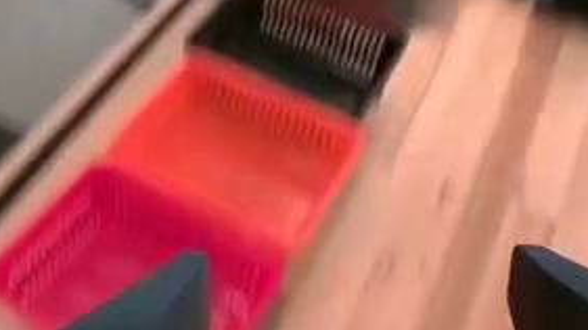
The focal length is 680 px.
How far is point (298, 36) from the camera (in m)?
0.689
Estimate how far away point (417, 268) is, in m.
0.563
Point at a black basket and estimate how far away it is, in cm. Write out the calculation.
Location: (279, 28)
Edge pixels: (224, 3), (388, 76)
Span in pixels = sqrt((388 - 224)**2 + (76 - 3)**2) = 180 px
Physical span ~ 17.7 cm
Depth = focal length * physical span / span in pixels = 680 * 17.7 / 180 = 66.9 cm
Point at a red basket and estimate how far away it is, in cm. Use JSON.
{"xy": [111, 228], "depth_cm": 48.7}
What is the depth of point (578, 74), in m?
0.730
